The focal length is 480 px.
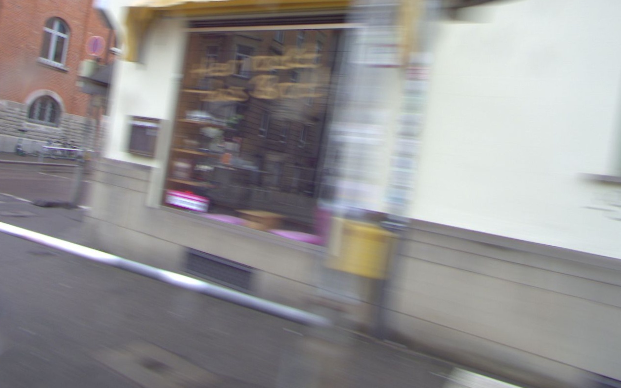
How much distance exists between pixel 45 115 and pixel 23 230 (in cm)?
2648

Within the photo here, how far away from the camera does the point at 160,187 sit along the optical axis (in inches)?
223

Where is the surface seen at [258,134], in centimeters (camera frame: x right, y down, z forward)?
(-120, -131, 1099)

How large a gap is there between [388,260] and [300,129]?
5.77ft

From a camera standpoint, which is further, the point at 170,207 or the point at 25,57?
the point at 25,57

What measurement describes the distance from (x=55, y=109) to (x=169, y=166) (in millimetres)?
24539

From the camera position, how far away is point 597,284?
361 centimetres

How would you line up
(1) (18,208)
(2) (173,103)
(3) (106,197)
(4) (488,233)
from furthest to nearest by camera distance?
(1) (18,208)
(3) (106,197)
(2) (173,103)
(4) (488,233)

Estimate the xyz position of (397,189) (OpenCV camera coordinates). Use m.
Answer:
(0.72, -0.04, 4.19)

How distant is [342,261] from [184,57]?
3058mm

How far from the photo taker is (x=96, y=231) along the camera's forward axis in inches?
238

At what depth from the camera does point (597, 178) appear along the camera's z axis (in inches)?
144

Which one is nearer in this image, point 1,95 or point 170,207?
point 170,207

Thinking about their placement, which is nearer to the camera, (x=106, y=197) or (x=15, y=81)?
(x=106, y=197)

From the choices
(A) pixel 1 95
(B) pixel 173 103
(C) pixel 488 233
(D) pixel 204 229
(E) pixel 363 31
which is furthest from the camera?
(A) pixel 1 95

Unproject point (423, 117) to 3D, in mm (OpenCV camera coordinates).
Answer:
(976, -647, 4327)

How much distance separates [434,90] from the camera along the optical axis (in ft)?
14.1

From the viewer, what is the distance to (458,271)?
4.02m

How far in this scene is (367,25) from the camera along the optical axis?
189 cm

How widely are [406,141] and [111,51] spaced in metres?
28.5

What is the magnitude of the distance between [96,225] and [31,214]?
3.31m

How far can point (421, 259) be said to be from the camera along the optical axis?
163 inches

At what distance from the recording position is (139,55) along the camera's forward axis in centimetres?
581
